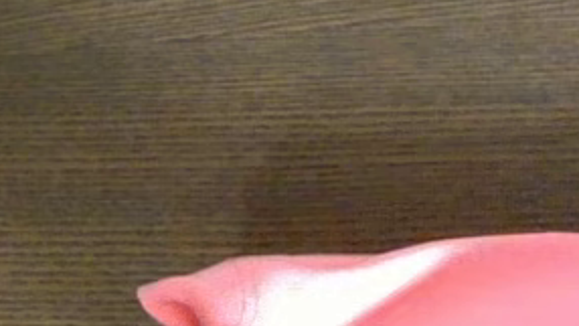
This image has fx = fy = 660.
<question>What's the depth of the spot at pixel (355, 67) in this frame?
[1] 85 millimeters
[2] 40 millimeters
[3] 181 millimeters</question>
<answer>[3]</answer>
<question>What's the depth of the spot at pixel (294, 256) in this frame?
[1] 37 millimeters
[2] 78 millimeters
[3] 18 millimeters
[4] 164 millimeters</question>
<answer>[4]</answer>
<question>What's the depth of the spot at pixel (310, 51) in this frame?
[1] 276 millimeters
[2] 181 millimeters</question>
<answer>[2]</answer>
<question>What's the depth of the spot at pixel (53, 140) in this frame?
[1] 96 millimeters
[2] 180 millimeters
[3] 52 millimeters</question>
<answer>[2]</answer>
<question>What's the depth of the spot at pixel (110, 185) in this frame?
[1] 101 millimeters
[2] 179 millimeters
[3] 315 millimeters
[4] 554 millimeters</question>
<answer>[2]</answer>
<question>What's the depth of the spot at pixel (446, 199) in this frame?
[1] 177 millimeters
[2] 81 millimeters</question>
<answer>[1]</answer>
<question>If you measured straight from the spot at pixel (81, 21) to the spot at pixel (355, 67) with a ruler, what would you get?
[1] 22 millimeters
[2] 79 millimeters
[3] 42 millimeters</question>
<answer>[2]</answer>
